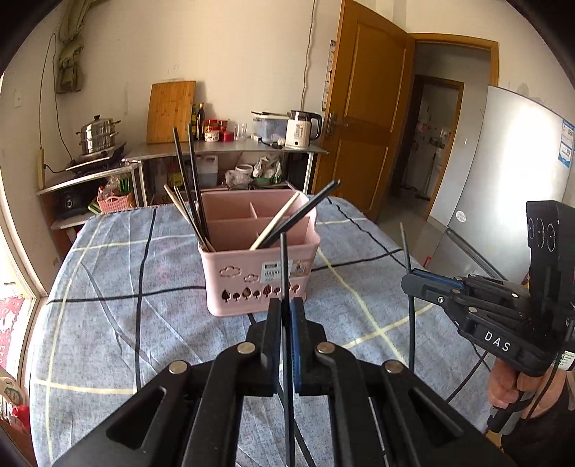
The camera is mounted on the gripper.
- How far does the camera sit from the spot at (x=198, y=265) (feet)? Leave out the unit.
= 1.2
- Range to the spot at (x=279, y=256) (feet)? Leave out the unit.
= 0.9
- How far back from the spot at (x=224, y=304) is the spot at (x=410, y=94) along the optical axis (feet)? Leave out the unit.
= 3.4
